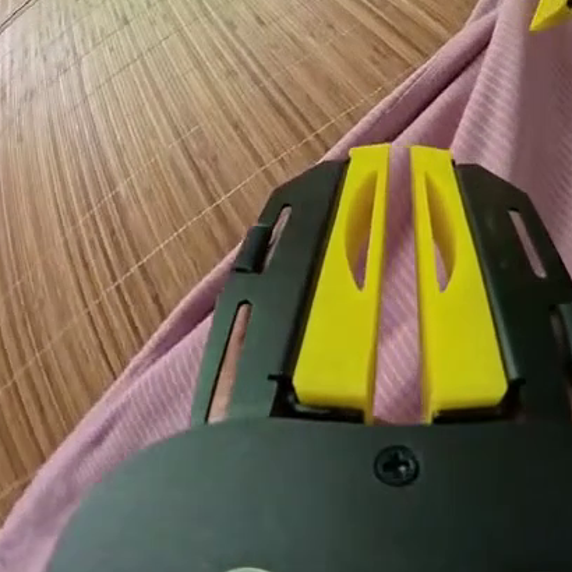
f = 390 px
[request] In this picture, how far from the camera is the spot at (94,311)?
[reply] approx. 0.281 metres
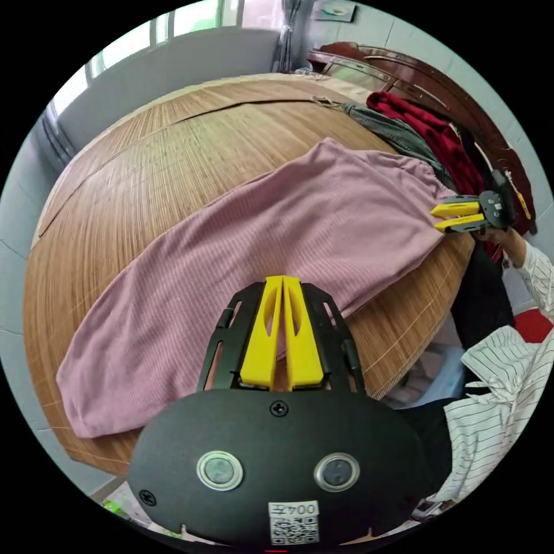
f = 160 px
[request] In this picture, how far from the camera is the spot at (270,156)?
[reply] approx. 0.264 metres
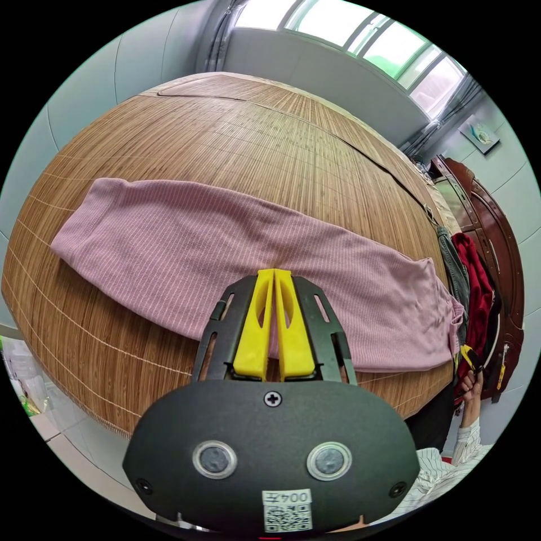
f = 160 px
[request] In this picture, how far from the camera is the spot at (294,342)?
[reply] approx. 0.073 metres
